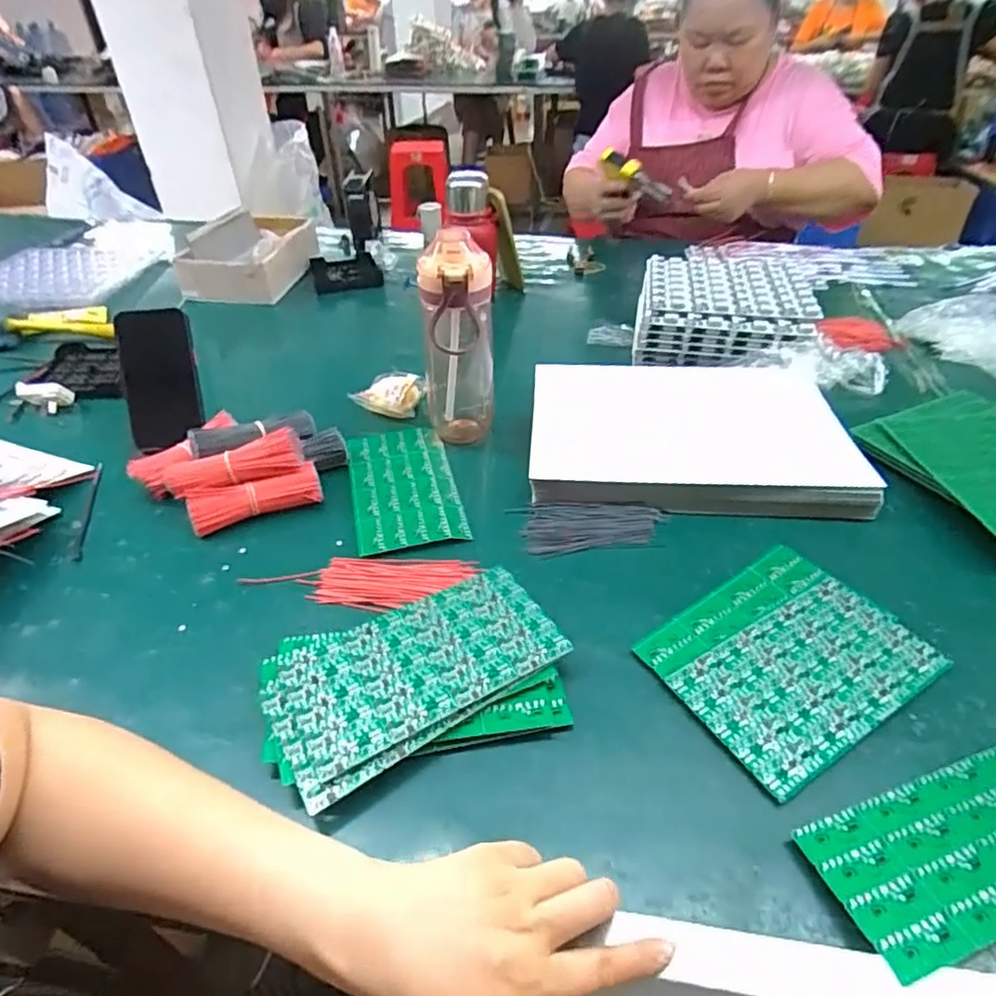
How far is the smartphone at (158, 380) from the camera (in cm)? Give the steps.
Opposite edges: (147, 309), (171, 446)
Physical size parallel to the image plane: about 15.3 cm
Size in the image = sqrt((171 - 147)^2 + (446 - 309)^2) = 139 px
Focal length: about 620 px
Depth = focal length * physical size / size in the image = 620 * 15.3 / 139 = 68.2 cm
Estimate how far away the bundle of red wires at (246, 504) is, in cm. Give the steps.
Opposite edges: (188, 518), (319, 478)
Physical size parallel to the image plane: about 13.4 cm
Size in the image = sqrt((319 - 188)^2 + (518 - 478)^2) = 137 px
Depth = focal length * physical size / size in the image = 620 * 13.4 / 137 = 60.6 cm
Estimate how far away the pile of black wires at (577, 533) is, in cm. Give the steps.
Opposite edges: (520, 532), (665, 519)
Physical size parallel to the image plane: about 13.7 cm
Size in the image = sqrt((665 - 520)^2 + (532 - 519)^2) = 146 px
Depth = focal length * physical size / size in the image = 620 * 13.7 / 146 = 58.2 cm
